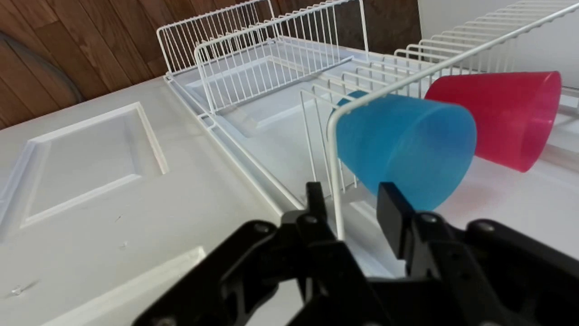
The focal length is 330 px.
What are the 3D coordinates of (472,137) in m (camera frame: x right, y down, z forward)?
(0.118, -0.018, 0.217)

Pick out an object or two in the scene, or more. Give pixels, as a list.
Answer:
- white wire basket (334, 154)

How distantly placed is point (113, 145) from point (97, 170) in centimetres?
8.1

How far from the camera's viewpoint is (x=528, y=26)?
8.86 inches

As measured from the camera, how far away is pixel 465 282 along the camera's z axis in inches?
3.36

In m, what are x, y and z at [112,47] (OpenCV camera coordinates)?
(-0.448, -0.295, 0.830)

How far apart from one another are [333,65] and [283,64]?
134mm

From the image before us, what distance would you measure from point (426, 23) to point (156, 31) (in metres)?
0.866

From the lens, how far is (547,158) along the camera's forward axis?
0.962 ft

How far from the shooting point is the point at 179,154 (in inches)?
18.17

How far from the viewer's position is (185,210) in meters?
0.346

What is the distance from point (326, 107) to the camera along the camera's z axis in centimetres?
47.6

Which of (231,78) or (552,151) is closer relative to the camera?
(552,151)

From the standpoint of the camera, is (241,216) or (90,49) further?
(90,49)

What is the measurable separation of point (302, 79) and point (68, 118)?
1.737 feet

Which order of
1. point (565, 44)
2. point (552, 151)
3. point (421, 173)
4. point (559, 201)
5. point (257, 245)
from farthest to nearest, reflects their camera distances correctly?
point (565, 44) > point (552, 151) > point (559, 201) > point (421, 173) > point (257, 245)

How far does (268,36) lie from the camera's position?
938mm

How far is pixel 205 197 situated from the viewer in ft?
1.170
